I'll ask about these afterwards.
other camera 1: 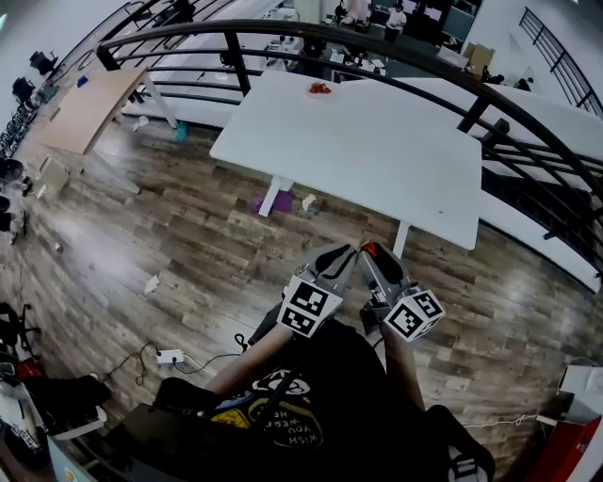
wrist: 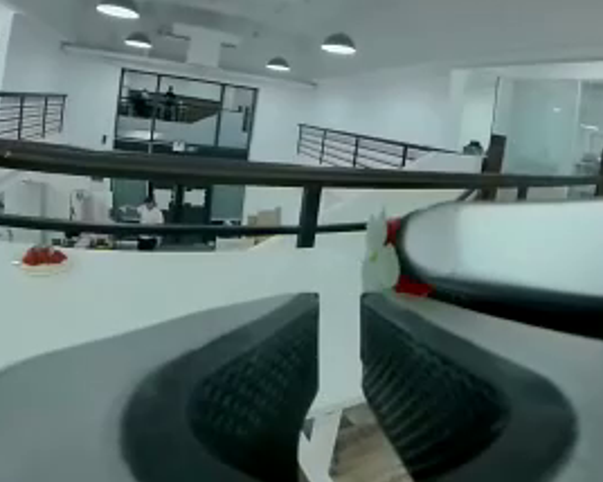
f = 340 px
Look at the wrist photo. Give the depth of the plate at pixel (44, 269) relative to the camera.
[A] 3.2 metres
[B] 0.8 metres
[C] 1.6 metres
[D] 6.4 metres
B
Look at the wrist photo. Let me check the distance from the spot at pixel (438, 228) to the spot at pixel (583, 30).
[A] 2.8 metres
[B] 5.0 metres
B
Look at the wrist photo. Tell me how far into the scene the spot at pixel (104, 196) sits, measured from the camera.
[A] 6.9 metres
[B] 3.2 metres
A
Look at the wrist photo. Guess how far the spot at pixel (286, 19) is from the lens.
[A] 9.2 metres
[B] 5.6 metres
B
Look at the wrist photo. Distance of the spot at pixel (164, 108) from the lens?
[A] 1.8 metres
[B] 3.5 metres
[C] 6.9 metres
C
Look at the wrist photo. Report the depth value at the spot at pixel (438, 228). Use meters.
0.1 metres.
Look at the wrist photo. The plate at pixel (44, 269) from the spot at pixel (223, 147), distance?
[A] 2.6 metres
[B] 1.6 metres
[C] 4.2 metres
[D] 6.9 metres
D
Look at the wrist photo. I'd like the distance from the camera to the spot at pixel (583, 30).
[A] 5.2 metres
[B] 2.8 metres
B
